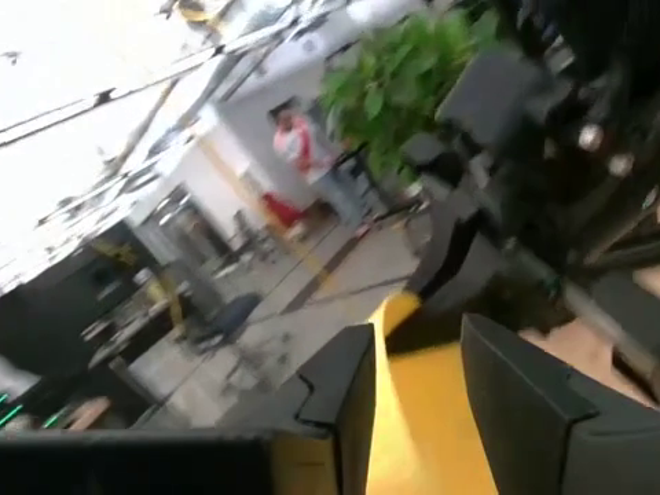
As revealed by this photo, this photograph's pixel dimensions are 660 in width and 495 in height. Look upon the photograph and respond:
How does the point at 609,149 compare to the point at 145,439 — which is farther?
the point at 609,149

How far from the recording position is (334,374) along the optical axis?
75mm

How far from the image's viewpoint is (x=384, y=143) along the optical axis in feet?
1.65

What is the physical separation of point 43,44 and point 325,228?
130.43 inches

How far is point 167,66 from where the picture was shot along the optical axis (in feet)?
14.94

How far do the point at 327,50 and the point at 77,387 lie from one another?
4.57 m

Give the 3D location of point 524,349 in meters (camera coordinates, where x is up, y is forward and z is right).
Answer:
(-0.019, 0.080, 0.036)

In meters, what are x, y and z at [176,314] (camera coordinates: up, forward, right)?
(-0.366, 2.515, -0.831)

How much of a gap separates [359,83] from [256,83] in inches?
214.79

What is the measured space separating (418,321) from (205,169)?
538.7 cm

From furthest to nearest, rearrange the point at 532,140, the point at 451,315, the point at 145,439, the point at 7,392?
1. the point at 7,392
2. the point at 451,315
3. the point at 532,140
4. the point at 145,439

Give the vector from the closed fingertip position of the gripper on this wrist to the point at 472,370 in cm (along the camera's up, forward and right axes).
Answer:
(-0.6, -1.4, 1.0)

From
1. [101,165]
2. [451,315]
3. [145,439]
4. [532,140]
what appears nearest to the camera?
[145,439]

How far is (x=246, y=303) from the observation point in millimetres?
3274

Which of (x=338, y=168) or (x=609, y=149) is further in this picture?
(x=338, y=168)

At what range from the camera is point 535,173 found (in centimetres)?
17.3

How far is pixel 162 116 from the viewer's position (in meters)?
4.99

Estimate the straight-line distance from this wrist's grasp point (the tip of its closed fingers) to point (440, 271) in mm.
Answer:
108

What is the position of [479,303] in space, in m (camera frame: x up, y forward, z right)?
(-0.025, 0.192, 0.066)

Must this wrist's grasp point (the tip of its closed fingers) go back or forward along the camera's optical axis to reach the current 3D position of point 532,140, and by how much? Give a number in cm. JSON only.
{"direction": "forward", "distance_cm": 5.5}

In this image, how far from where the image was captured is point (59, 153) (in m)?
4.11

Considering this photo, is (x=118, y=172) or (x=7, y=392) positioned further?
(x=118, y=172)

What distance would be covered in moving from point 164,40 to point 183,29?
278mm

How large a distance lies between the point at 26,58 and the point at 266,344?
2.87m

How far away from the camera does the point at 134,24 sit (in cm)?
414.1

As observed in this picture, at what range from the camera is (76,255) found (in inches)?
96.85

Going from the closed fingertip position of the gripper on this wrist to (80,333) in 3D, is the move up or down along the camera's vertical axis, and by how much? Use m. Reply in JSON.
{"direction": "down", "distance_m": 0.427}
